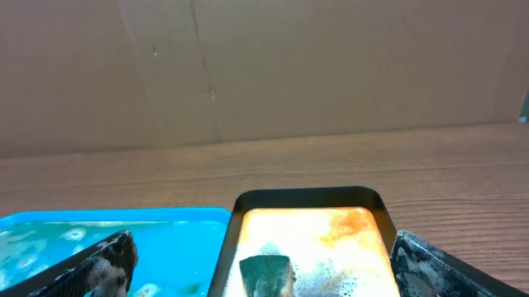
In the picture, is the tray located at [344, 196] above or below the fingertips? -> above
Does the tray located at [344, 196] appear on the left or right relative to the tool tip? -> right
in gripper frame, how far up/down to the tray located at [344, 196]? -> down by 14.2 cm
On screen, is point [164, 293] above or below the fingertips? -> below
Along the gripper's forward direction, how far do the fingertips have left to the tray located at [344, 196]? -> 23.5 cm
